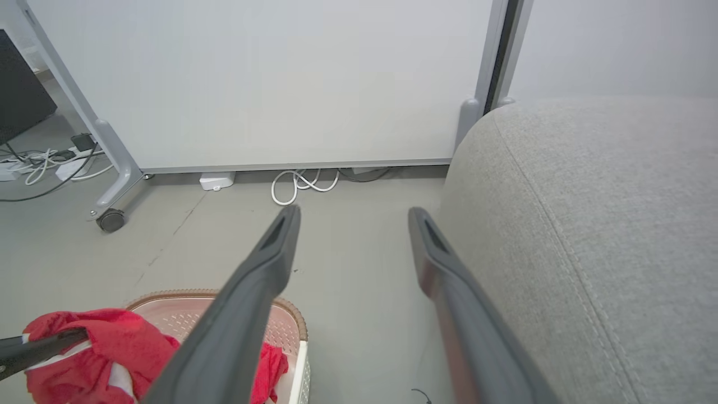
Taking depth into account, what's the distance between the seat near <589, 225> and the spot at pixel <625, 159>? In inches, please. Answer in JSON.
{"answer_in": 3.5}
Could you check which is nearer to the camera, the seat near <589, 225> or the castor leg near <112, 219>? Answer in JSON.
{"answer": "seat"}
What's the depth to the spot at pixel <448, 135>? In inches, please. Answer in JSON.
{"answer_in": 27.2}
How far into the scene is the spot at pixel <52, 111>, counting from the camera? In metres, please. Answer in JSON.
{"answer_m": 1.528}
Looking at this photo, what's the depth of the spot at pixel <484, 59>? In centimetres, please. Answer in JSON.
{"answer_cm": 56.9}
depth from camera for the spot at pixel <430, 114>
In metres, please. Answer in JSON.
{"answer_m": 0.655}
